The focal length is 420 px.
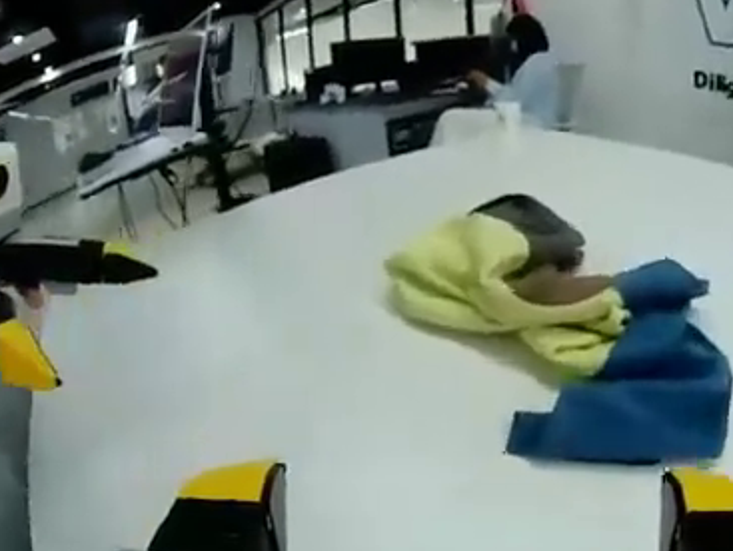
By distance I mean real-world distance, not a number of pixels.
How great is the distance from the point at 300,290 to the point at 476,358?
0.20 m

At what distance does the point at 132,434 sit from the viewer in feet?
0.87

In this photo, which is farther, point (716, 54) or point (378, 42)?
point (378, 42)

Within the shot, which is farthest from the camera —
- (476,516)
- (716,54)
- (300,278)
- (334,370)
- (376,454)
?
(716,54)

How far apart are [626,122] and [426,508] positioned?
274.8 cm

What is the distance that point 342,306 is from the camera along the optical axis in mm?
377

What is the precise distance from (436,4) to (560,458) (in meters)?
4.45

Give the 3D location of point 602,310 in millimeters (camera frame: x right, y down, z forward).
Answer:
(146, 22, 235)

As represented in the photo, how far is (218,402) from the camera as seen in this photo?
0.29 metres

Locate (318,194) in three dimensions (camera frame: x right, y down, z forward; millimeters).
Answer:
(-83, -134, 702)

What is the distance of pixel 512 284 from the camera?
270mm

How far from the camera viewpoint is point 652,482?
164 millimetres

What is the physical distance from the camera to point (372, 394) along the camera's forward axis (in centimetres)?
27.2

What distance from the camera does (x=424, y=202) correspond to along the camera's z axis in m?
0.59

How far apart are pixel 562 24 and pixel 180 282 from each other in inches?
104.45

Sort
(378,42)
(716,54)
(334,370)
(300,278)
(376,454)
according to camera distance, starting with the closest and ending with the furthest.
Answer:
(376,454) → (334,370) → (300,278) → (716,54) → (378,42)

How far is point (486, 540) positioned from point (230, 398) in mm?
199

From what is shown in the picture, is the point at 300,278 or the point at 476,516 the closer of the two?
the point at 476,516

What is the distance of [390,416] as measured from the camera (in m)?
0.25

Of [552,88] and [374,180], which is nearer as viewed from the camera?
[374,180]

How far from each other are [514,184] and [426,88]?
7.476ft

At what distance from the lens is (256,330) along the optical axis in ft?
1.20

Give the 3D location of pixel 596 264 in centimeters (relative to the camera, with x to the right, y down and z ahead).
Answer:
(22.2, -1.1, 36.9)
